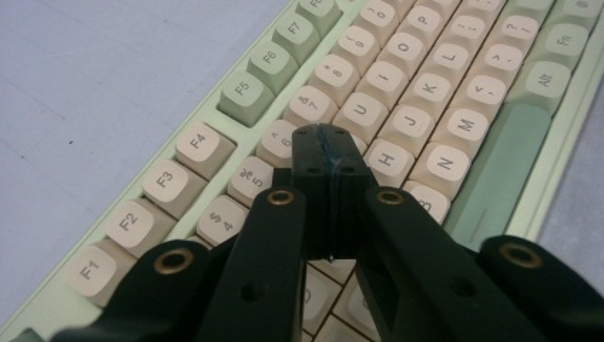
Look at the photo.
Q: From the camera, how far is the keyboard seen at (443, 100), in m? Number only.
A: 0.124
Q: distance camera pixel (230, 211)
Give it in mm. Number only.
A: 110
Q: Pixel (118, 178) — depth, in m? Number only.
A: 0.162
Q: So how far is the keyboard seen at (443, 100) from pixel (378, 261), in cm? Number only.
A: 8.1
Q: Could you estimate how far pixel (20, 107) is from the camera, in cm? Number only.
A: 19.1
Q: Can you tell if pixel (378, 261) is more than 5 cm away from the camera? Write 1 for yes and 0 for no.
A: 1
